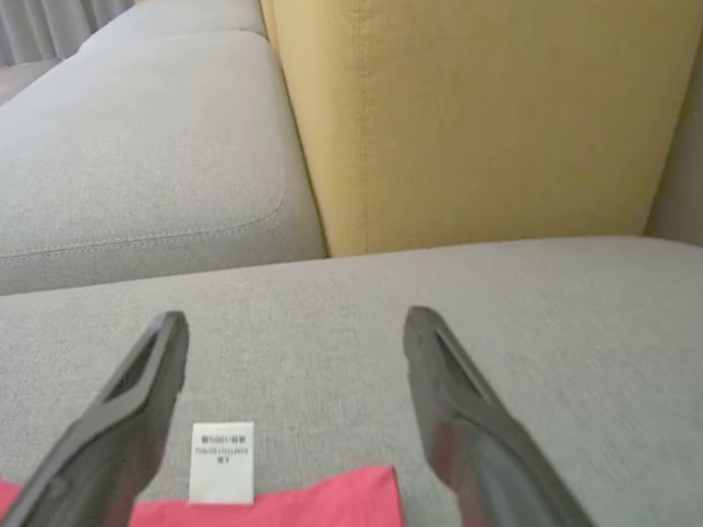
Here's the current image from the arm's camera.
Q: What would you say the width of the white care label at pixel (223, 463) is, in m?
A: about 0.026 metres
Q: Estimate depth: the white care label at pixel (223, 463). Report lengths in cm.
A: about 22.3 centimetres
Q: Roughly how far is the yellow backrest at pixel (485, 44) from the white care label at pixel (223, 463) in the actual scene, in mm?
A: about 362 millimetres
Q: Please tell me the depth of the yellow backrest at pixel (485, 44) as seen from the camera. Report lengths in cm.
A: about 40.7 centimetres
